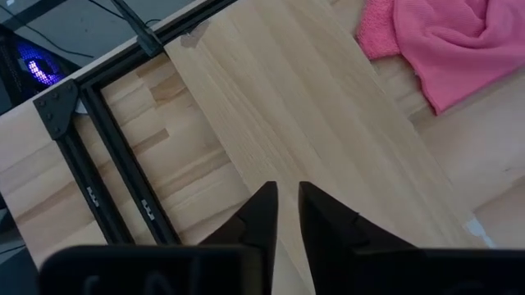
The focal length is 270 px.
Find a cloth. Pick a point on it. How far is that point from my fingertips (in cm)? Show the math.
Where the fingertips would meet: at (289, 196), depth: about 11.0 cm
Cloth: at (376, 32), depth: about 33.6 cm
Forward = object depth - fingertip depth = 33.6 - 11.0 = 22.6 cm
Right of the fingertips: about 13.3 cm
Down from the fingertips: about -16.9 cm
Straight-line distance = sqrt(forward^2 + right^2 + down^2) = sqrt(22.6^2 + 13.3^2 + (-16.9)^2) = 31.2 cm
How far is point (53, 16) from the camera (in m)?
1.30
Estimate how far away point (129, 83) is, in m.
0.36
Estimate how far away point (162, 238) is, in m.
0.33
